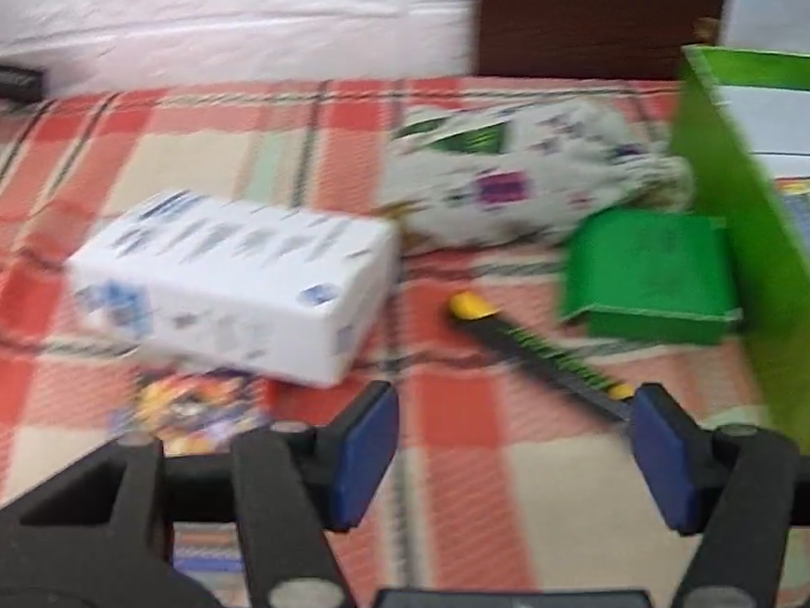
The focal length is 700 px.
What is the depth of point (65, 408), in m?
0.227
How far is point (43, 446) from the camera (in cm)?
21.3
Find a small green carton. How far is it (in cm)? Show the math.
Position in the image: (647, 275)
Edges: (566, 269), (732, 283)
Span in pixels = √((732 − 566)² + (283 − 269)²) = 167 px
Actual span ≈ 6.9 cm
Depth = focal length × actual span ÷ span in pixels = 700 × 6.9 ÷ 167 = 28.9 cm
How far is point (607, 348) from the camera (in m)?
0.276
